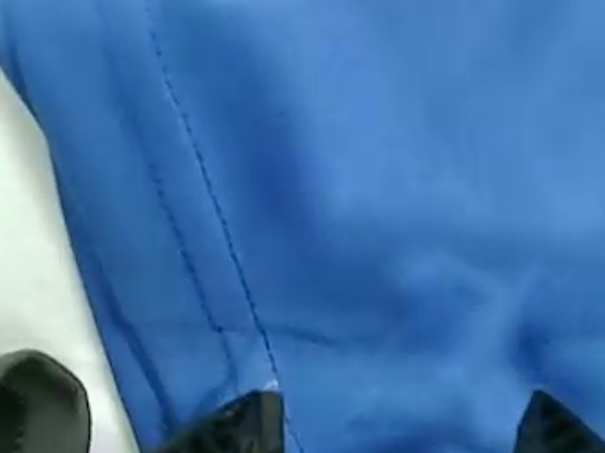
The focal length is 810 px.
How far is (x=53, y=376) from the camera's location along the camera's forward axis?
0.150 metres

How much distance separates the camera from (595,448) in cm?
10.5

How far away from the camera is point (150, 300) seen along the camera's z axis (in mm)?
145

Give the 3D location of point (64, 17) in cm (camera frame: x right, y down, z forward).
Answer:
(-3.8, -3.3, 13.5)

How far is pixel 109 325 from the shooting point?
15.1cm

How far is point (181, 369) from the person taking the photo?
0.477ft

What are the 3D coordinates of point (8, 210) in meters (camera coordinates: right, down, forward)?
(-0.053, -0.003, 0.148)

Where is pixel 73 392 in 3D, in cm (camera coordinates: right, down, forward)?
(-4.3, 3.1, 15.2)

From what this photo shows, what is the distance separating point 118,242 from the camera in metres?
0.142

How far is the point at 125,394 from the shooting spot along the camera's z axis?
0.153 m

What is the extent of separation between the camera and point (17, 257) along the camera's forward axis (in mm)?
150

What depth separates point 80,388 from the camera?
153 millimetres
